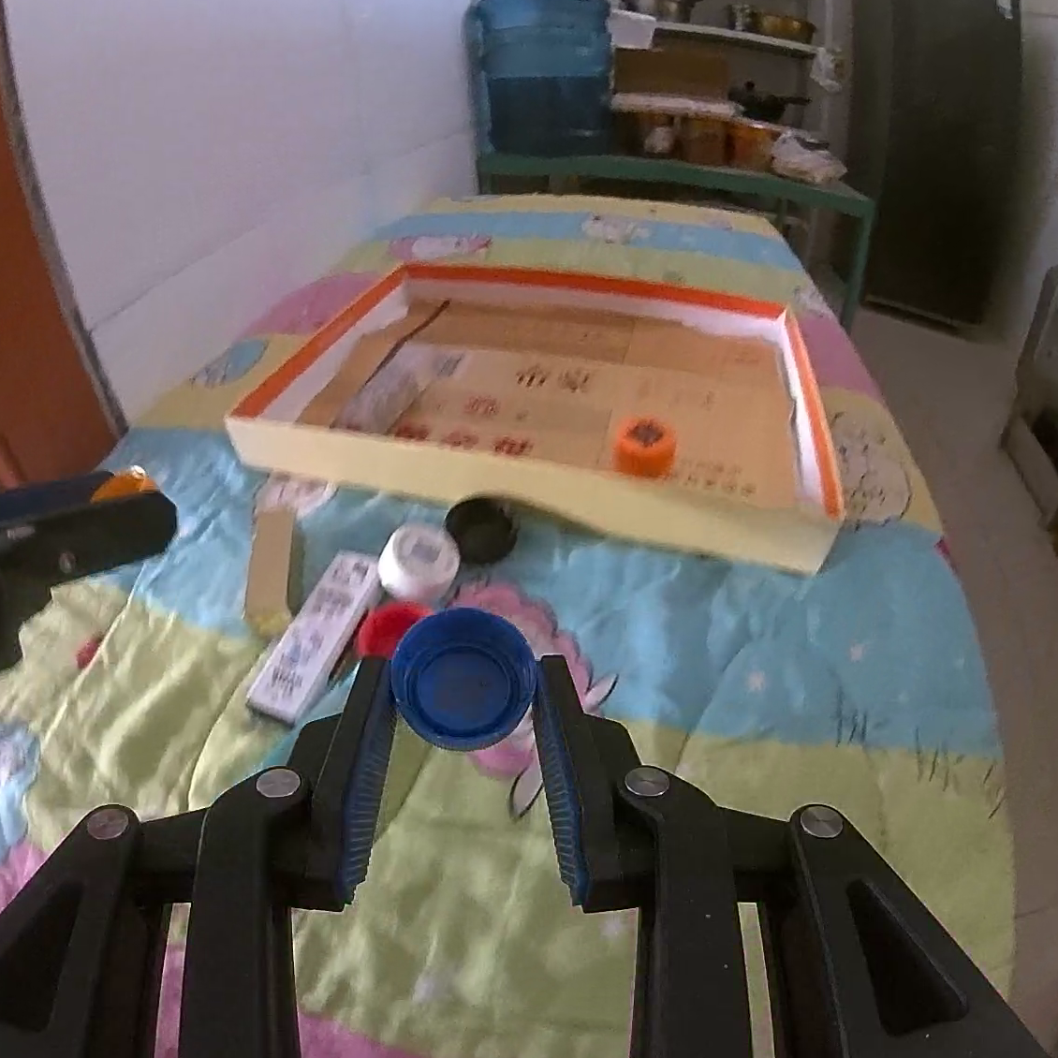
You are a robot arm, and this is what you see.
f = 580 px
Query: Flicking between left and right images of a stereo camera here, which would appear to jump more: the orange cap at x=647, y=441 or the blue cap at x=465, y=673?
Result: the blue cap
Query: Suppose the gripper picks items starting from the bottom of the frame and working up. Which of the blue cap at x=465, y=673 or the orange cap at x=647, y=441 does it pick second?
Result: the orange cap
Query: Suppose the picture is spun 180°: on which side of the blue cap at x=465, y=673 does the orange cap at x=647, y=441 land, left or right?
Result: left
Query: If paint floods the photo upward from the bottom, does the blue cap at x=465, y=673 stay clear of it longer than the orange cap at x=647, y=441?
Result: no
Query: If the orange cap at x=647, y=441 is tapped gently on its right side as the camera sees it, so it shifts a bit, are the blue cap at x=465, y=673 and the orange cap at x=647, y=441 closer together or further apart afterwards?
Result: closer together
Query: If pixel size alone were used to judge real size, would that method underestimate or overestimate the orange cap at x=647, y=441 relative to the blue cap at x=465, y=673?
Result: underestimate
